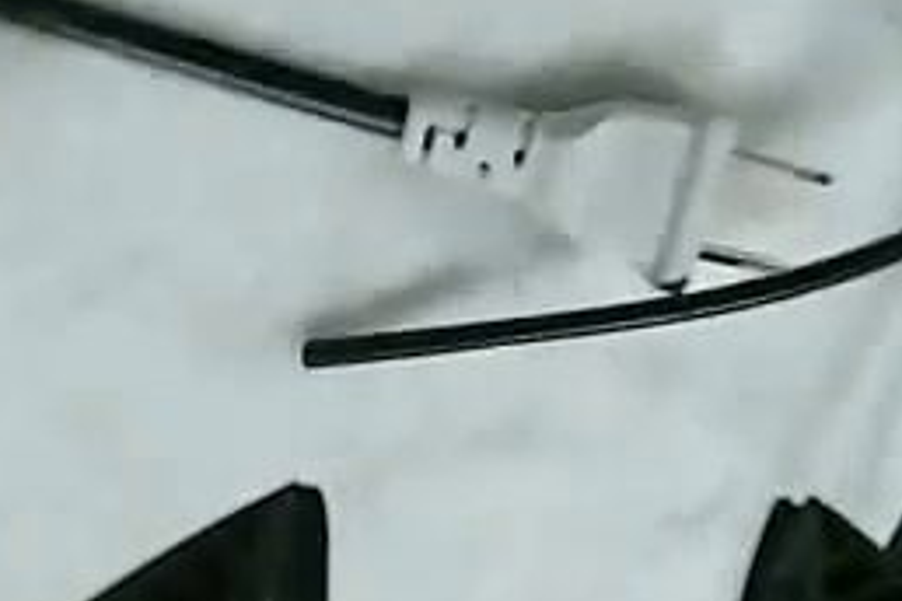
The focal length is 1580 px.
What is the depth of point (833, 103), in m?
0.20
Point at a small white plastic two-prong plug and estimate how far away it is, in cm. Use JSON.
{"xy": [631, 179], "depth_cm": 18.8}
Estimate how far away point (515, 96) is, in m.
0.19
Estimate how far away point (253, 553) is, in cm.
12.5
